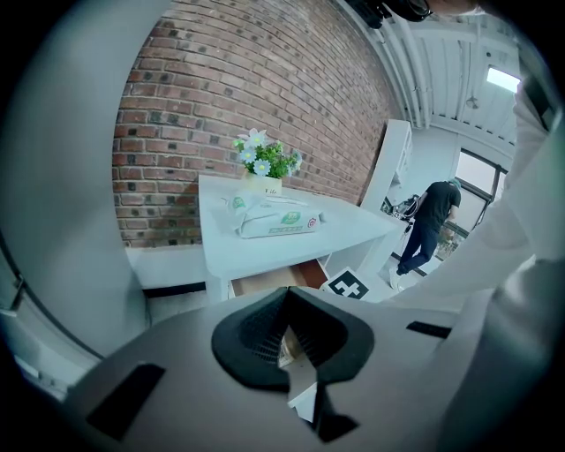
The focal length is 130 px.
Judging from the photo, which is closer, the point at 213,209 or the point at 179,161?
the point at 213,209

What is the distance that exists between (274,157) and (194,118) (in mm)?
454

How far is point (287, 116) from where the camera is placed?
24.35 inches

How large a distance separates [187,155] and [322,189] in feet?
3.136

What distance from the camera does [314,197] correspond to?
0.787 meters

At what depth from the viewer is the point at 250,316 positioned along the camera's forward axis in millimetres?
67

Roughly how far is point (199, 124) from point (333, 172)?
992 millimetres

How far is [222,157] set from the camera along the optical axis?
0.560 m

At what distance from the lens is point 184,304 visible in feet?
2.101

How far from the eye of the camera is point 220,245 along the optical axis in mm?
151

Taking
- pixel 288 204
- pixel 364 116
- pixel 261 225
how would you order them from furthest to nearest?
pixel 364 116 > pixel 288 204 > pixel 261 225

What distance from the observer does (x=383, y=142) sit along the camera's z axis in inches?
47.39

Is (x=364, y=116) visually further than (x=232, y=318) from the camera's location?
Yes

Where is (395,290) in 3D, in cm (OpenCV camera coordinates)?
(131.3, 76.3, 121.0)

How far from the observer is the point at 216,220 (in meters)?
0.204

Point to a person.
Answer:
[432, 221]

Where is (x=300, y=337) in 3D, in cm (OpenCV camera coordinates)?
(1.3, 9.2, 8.9)

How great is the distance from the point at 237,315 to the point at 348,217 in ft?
1.783
